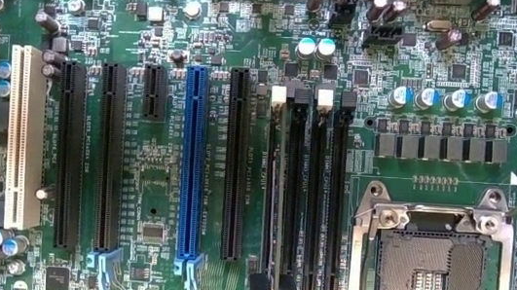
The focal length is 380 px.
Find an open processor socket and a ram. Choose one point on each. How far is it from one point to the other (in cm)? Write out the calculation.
Open processor socket: pixel (427, 275), depth ≈ 18.1 cm
Ram: pixel (274, 211), depth ≈ 18.4 cm
Offset across the image ≈ 7.9 cm
Depth offset = 18.4 − 18.1 = 0.3 cm
Distance = √(offset across the image² + depth offset²) = √(7.9² + 0.3²) = 7.9 cm
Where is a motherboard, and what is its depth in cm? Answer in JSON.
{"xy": [154, 211], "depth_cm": 18.9}
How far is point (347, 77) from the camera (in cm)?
18.4
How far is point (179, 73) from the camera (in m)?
0.188
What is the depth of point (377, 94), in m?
0.183
